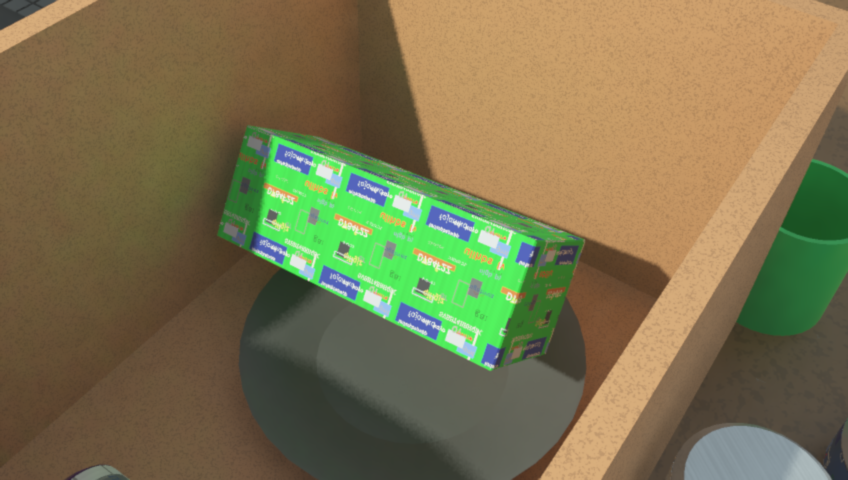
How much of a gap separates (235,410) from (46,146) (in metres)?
0.182

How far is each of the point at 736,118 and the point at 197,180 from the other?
29.6 centimetres

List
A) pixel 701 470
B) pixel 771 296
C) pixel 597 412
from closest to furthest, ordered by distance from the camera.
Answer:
pixel 597 412
pixel 701 470
pixel 771 296

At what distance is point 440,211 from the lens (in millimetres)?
429

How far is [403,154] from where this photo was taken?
0.619 m

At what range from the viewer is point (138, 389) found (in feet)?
1.637

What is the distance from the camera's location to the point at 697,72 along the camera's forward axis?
0.443 metres

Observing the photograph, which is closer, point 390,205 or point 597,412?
point 597,412

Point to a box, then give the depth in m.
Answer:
(401, 245), 0.441 m

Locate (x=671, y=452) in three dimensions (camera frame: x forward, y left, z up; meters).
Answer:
(0.484, -0.138, -0.119)

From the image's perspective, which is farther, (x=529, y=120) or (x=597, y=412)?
(x=529, y=120)

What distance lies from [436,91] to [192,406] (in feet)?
0.807

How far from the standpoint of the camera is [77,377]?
0.484 m

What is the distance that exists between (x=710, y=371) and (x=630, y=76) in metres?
0.187

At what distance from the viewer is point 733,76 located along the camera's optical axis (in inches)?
17.03

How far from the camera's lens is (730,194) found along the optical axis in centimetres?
30.8

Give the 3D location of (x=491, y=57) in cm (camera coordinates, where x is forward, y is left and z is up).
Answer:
(51.7, -4.0, 10.9)

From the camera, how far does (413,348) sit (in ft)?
1.706
